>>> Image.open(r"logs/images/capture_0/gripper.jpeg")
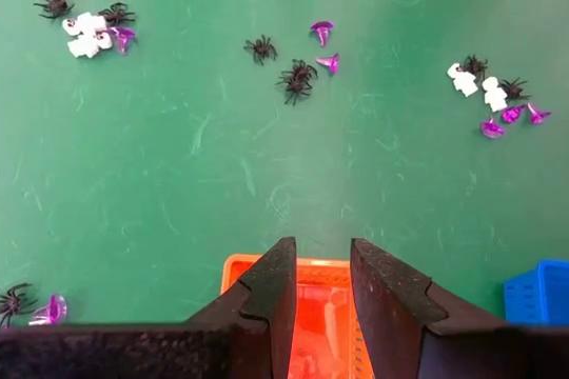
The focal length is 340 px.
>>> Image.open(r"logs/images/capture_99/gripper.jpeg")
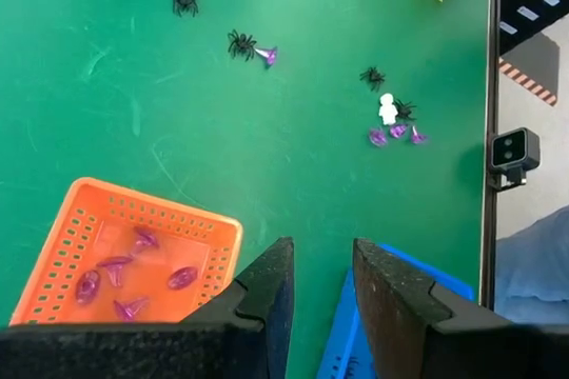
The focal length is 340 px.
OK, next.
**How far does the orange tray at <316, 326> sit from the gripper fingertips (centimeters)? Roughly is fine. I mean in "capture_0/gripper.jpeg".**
18 cm

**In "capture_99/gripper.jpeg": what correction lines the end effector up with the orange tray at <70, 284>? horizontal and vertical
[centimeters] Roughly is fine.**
left by 16 cm, then down by 8 cm

